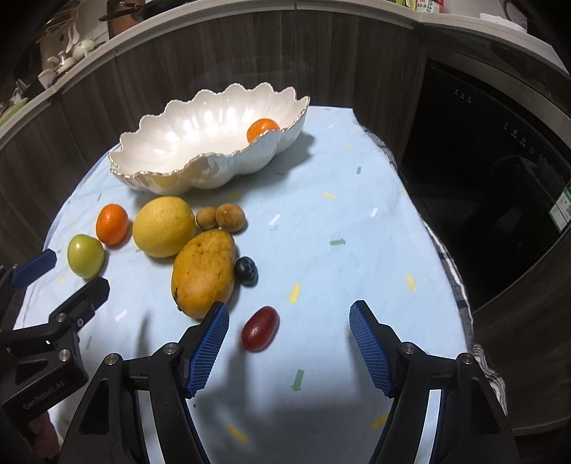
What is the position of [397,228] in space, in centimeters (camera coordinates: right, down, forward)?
(10.2, -1.7, 18.8)

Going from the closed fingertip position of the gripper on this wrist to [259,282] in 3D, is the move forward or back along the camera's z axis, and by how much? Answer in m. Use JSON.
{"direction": "forward", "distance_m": 0.038}

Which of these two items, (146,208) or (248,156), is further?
(248,156)

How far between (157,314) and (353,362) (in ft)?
0.501

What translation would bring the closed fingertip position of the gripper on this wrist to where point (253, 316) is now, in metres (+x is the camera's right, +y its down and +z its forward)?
(-0.025, 0.009, 0.011)

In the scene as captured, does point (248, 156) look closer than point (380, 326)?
No

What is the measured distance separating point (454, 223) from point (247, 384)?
69.9 cm

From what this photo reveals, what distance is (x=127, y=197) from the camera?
0.790 ft

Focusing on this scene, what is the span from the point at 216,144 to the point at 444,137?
0.591 m

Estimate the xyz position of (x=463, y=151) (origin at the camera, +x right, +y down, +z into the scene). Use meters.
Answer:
(0.478, -0.262, 0.417)

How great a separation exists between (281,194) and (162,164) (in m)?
0.202

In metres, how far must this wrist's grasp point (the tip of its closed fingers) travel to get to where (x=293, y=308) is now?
0.026

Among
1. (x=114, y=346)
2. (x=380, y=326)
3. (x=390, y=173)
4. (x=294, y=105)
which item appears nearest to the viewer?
(x=380, y=326)

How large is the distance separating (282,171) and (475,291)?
52.3 cm

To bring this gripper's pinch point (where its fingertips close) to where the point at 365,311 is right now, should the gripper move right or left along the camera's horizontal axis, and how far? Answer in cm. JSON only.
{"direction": "right", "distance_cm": 3.7}

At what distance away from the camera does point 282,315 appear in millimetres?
151

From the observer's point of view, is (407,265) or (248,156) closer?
(407,265)

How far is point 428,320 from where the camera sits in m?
0.136

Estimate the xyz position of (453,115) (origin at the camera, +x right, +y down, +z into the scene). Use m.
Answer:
(0.426, -0.338, 0.370)

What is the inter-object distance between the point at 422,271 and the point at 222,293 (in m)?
0.158

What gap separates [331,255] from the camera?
178 mm

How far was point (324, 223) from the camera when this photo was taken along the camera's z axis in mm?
198

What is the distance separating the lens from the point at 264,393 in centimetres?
11.8

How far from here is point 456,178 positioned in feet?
1.733

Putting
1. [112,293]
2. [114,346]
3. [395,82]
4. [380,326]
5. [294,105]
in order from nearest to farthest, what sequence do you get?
[380,326], [114,346], [112,293], [294,105], [395,82]

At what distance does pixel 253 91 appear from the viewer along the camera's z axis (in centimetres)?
31.2

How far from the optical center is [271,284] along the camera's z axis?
0.545 ft
